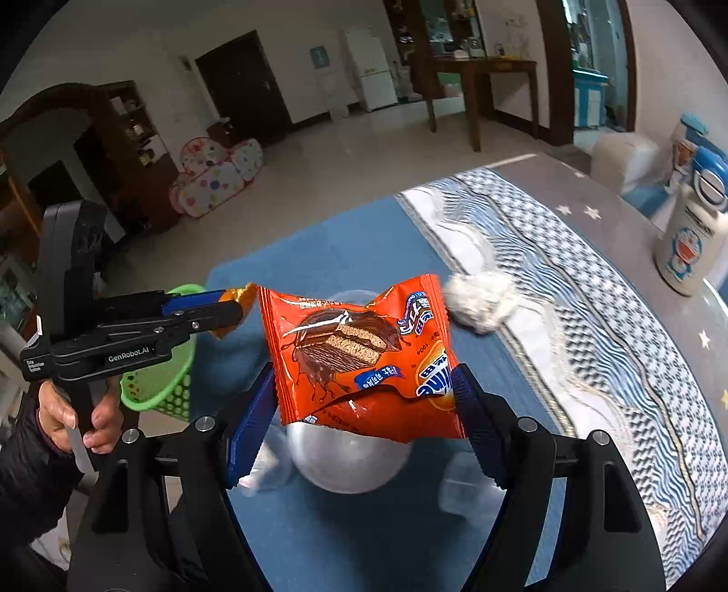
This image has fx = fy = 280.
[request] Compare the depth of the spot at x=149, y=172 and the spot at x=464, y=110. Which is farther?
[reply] The spot at x=464, y=110
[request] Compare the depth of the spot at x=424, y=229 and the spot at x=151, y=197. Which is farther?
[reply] The spot at x=151, y=197
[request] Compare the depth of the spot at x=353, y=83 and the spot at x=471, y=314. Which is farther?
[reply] The spot at x=353, y=83
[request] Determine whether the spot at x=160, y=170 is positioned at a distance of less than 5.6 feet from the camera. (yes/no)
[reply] No
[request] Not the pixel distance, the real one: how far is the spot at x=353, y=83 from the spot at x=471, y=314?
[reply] Roughly 15.3 feet
